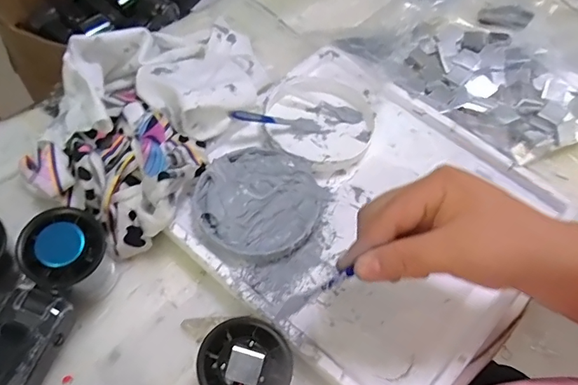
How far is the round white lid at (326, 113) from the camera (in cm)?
41.6
